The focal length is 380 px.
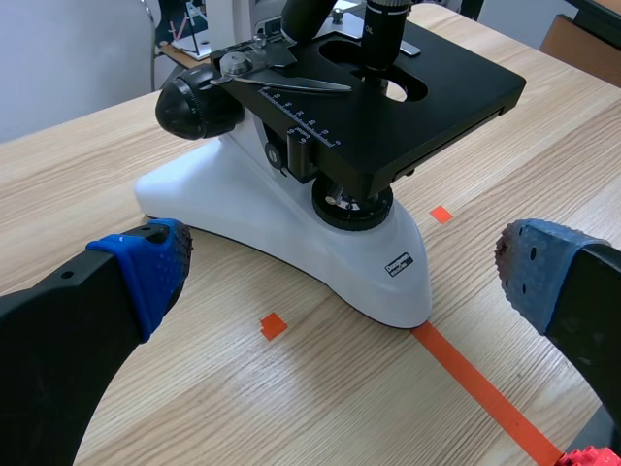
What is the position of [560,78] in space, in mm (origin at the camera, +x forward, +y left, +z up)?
(607, -396, 260)

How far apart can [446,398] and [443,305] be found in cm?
8.3

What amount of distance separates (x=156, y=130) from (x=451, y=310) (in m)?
0.415

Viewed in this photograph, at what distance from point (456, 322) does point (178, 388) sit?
24.0 centimetres

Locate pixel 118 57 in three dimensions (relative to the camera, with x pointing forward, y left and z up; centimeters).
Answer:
(131.9, 68.1, 63.7)

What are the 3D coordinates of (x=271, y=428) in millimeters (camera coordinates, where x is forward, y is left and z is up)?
(281, 32, -140)

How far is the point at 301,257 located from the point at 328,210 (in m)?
0.054

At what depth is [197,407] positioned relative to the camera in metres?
0.288

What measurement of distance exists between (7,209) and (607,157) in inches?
28.15

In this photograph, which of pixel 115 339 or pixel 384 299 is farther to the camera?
pixel 384 299

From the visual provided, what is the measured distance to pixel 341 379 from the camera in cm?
30.4

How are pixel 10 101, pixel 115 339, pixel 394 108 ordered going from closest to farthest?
pixel 115 339 < pixel 394 108 < pixel 10 101

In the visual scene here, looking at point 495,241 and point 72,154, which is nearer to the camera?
point 495,241

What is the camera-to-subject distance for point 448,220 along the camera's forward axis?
1.347ft

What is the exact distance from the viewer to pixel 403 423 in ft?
0.936

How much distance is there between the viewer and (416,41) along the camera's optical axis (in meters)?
0.255

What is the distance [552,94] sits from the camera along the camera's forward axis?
22.64 inches

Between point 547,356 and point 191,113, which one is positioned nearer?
point 191,113

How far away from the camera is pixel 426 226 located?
15.93 inches

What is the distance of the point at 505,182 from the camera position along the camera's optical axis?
1.482 feet

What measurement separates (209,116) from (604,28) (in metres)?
0.829

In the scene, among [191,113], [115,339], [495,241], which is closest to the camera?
[115,339]

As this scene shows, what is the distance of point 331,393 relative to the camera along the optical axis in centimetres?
29.7
